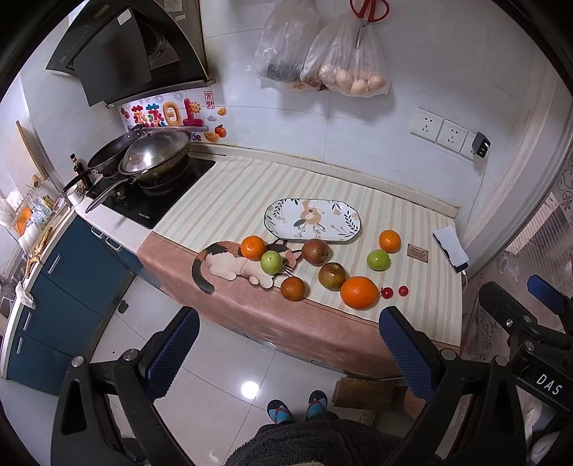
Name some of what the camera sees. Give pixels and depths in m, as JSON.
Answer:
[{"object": "cat-shaped mat", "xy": [232, 263], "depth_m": 0.568}, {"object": "wok", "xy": [154, 154], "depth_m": 0.623}, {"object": "white cloth", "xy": [451, 243], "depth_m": 0.580}, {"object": "oval flowered plate", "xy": [312, 219], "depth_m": 0.650}, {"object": "dark round fruit", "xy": [293, 288], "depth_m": 0.475}, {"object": "small brown card", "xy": [417, 252], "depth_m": 0.584}]

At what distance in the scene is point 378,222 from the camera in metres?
0.656

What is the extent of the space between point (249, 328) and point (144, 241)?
1.452ft

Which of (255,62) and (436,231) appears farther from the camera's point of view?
(436,231)

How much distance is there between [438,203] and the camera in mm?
667

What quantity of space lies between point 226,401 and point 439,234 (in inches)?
50.13

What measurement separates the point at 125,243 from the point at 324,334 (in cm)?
69.8

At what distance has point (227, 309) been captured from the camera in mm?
535

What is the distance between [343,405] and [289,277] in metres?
0.761

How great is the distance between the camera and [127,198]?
2.449 feet

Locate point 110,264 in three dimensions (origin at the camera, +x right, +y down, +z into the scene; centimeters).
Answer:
(-117.5, 13.9, 109.6)

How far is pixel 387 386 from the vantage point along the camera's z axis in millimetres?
811

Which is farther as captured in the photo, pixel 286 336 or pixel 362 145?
pixel 362 145

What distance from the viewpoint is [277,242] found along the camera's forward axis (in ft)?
2.004

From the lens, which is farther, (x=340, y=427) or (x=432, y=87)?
(x=432, y=87)

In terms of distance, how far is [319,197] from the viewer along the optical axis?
72.2 centimetres

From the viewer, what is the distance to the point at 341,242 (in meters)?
0.608

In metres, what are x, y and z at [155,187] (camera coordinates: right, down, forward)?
(-0.501, -0.212, 0.704)
